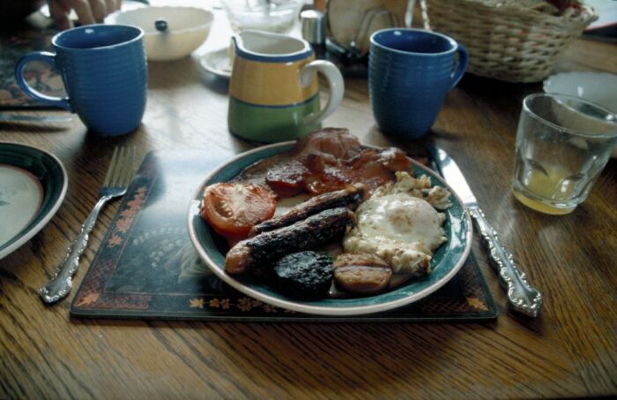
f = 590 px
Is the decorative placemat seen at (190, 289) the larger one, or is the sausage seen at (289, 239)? The decorative placemat
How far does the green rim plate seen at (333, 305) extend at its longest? Roughly 0.228 m
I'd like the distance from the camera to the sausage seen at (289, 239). Roughly 0.500 m
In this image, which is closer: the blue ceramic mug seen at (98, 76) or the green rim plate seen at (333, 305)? The green rim plate
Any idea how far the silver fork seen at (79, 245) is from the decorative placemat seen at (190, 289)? Roughly 0.120 m
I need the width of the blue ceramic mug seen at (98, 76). Roughly 0.118 m
